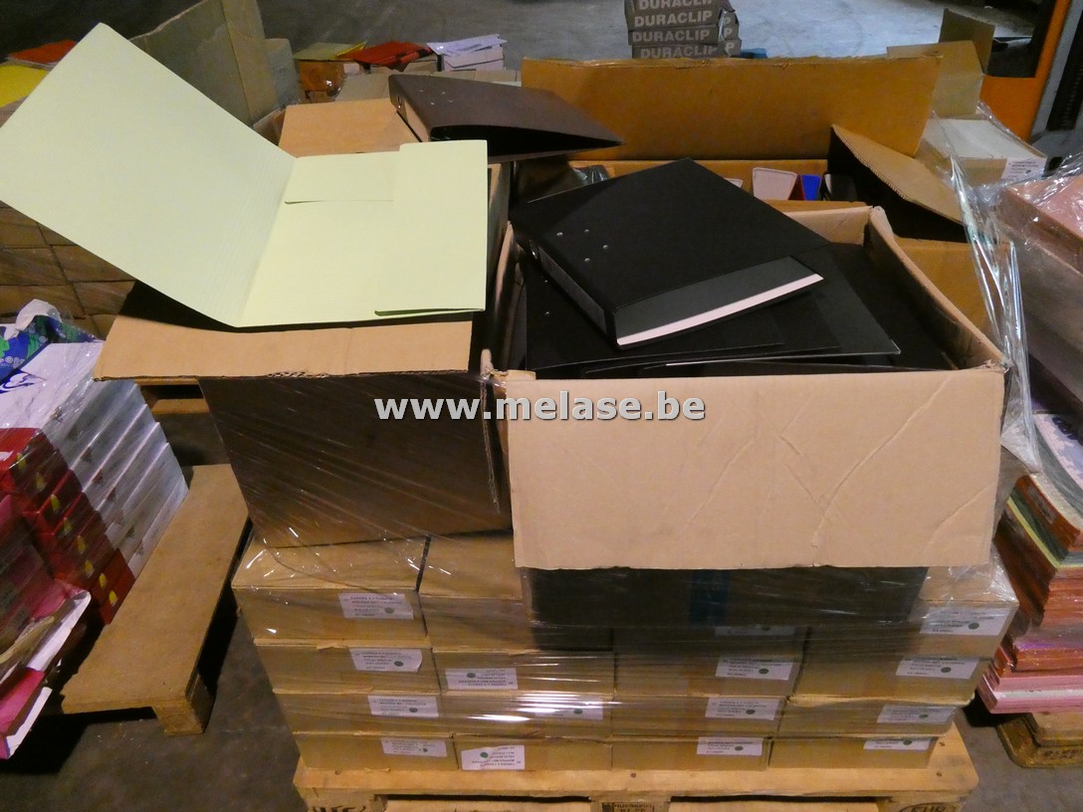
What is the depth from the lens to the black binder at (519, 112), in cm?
115.5
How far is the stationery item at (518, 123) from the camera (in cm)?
115.5
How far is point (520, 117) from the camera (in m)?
1.13
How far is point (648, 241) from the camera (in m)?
0.94
